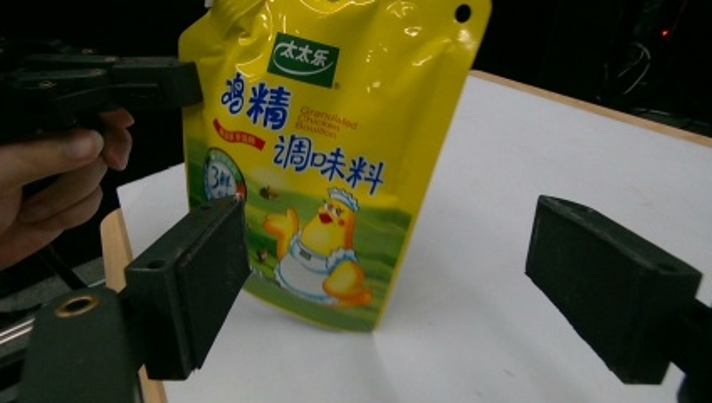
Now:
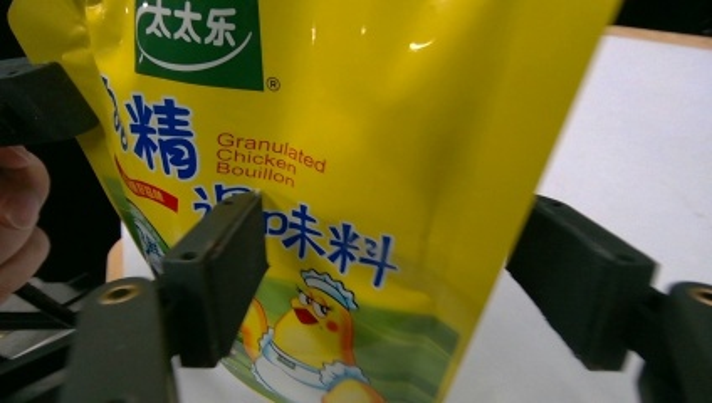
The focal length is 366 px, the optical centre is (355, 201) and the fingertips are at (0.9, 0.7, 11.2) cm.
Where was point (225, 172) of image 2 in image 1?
[299, 128]
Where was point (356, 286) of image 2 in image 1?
[360, 195]
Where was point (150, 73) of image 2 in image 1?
[275, 73]
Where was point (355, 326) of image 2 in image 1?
[355, 221]
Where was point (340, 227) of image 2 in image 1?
[357, 159]
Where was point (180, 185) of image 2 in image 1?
[270, 133]
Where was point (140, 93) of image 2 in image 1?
[265, 82]
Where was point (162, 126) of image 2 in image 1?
[271, 100]
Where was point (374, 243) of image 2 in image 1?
[374, 167]
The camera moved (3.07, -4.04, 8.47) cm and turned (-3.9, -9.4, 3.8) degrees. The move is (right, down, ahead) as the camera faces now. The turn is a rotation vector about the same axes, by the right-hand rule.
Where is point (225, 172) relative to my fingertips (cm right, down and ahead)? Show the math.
In image 1: (299, 128)
Lens distortion: small
With the camera's turn undone = (299, 128) rotated by (3.9, 9.4, -3.8) degrees = (354, 105)
Parallax in x = 354 - 225 = 129 px
Pixels from centre = 354 - 355 = -1 px
Depth = (focal length × move right - pixels from centre × move ahead) / parallax = (366 × 3.07 - (-1) × 8.47) / 129 = (1123.62 - (-8.47)) / 129 = 1132.09 / 129 = 8.8 cm
Right of the camera = (x - centre x) × depth / focal length = (225 - 355) × 8.8 / 366 = -3.1 cm
Down from the camera = (y - centre y) × depth / focal length = (172 - 201) × 8.8 / 366 = -0.7 cm
Offset = (right, down, depth) - fingertips = (-3.1, -0.7, 8.8) - (0.9, 0.7, 11.2) = (-4.0, -1.4, -2.4) cm
If I closed now, would that point be between the fingertips? no
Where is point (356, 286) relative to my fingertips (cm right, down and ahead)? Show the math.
In image 1: (360, 195)
Lens distortion: small
With the camera's turn undone = (360, 195) rotated by (3.9, 9.4, -3.8) degrees = (420, 167)
Parallax in y = 167 - 286 = -119 px
Pixels from centre = 167 - 201 = -34 px
Depth = (focal length × move down - pixels from centre × move ahead) / parallax = (366 × (-4.04) - (-34) × 8.47) / (-119) = (-1478.64 - (-287.98)) / (-119) = -1190.66 / (-119) = 10.0 cm
Right of the camera = (x - centre x) × depth / focal length = (356 - 355) × 10.0 / 366 = 0.0 cm
Down from the camera = (y - centre y) × depth / focal length = (286 - 201) × 10.0 / 366 = 2.3 cm
Offset = (right, down, depth) - fingertips = (0.0, 2.3, 10.0) - (0.9, 0.7, 11.2) = (-0.9, 1.6, -1.2) cm
If I closed now, would that point be between the fingertips? maybe
